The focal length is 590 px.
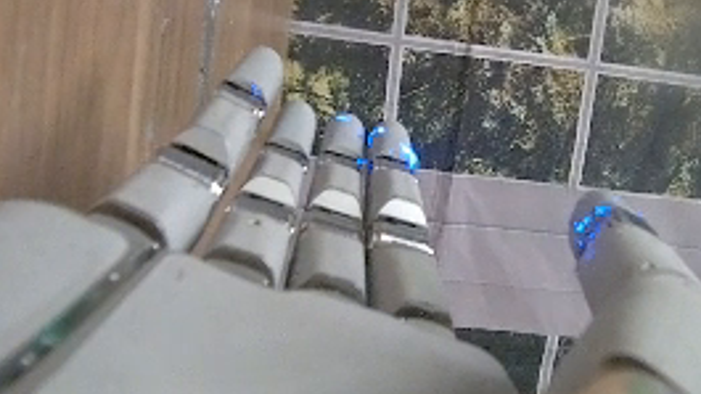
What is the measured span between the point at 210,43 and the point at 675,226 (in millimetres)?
504

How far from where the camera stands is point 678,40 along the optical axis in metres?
0.542

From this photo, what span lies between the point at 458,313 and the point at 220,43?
0.388m

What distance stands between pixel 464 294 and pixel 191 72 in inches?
15.71

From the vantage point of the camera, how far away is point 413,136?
57.7cm

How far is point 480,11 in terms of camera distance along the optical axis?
0.547 meters

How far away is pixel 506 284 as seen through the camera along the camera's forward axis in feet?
1.991

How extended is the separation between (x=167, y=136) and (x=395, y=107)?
325 millimetres

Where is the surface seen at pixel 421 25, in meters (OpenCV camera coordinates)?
(0.071, -0.153, 0.553)

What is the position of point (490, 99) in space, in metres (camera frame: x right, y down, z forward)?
(0.141, -0.090, 0.565)

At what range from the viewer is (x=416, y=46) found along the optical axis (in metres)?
0.558

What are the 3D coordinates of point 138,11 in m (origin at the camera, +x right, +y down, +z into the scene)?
(-0.076, -0.064, 0.227)

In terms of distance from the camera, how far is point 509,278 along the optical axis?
0.606 m

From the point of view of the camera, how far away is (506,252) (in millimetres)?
599

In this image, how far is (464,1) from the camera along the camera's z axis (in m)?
0.546

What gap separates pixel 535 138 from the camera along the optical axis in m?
0.571
